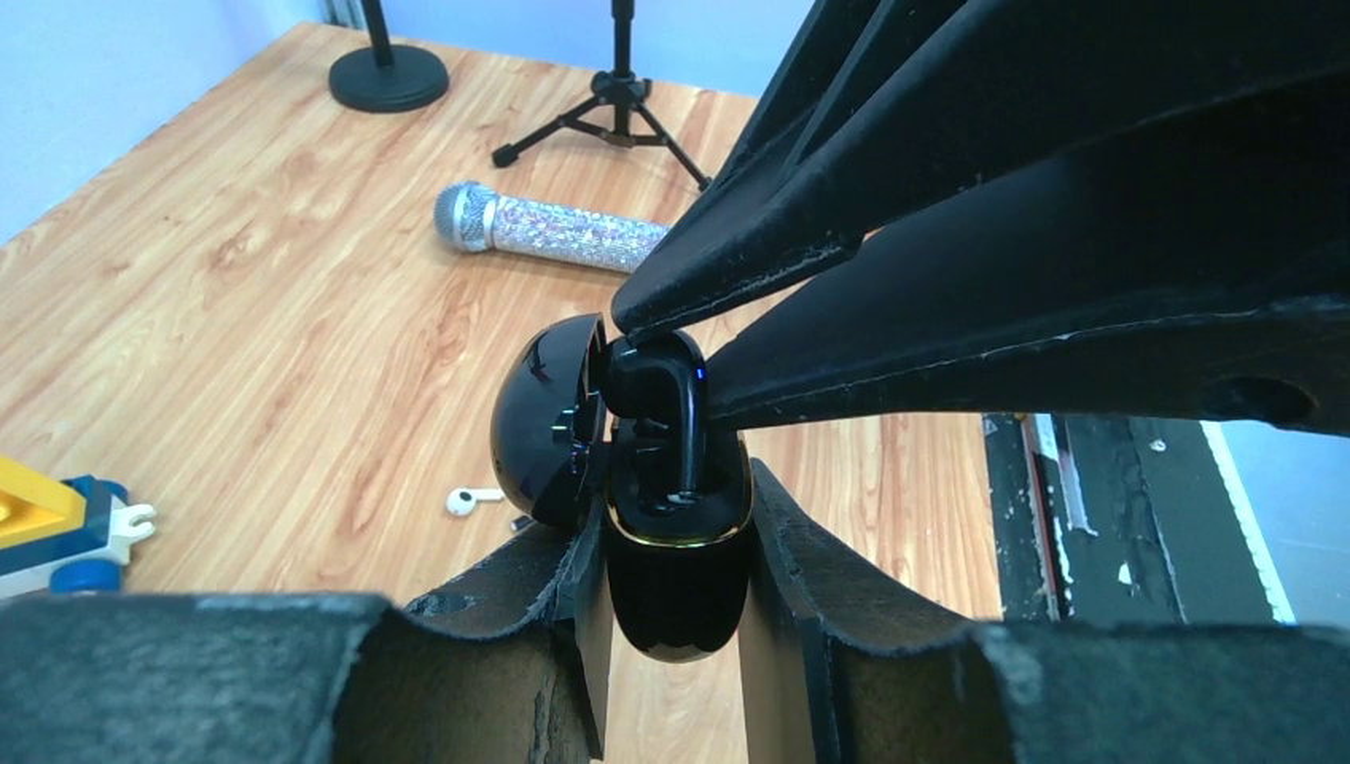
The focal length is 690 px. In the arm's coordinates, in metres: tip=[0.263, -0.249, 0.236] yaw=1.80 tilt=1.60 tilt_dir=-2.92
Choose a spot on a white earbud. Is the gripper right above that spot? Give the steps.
White earbud: pixel (462, 500)
Spot straight below the gripper: (680, 468)
Error right in the image ~ -0.118 m
Error up in the image ~ 0.121 m, after correcting for the viewing angle (in raw pixels, the point is below the landing spot)
Image right, in the arm's axes = (cos(yaw), sin(yaw)) = (cos(1.80), sin(1.80)) = (-0.227, 0.974)
Image up, in the arm's axes = (-sin(yaw), cos(yaw)) = (-0.974, -0.227)
Move = error right * image right + error up * image up = -0.118 * (-0.227, 0.974) + 0.121 * (-0.974, -0.227) = (-0.091, -0.142) m
Target = tip + move = (0.263, -0.249) + (-0.091, -0.142) = (0.172, -0.391) m
Length of the move = sqrt((-0.091)**2 + (-0.142)**2) = 0.169 m
Lined up (within 0.02 m)? 0.169 >= 0.02, so no
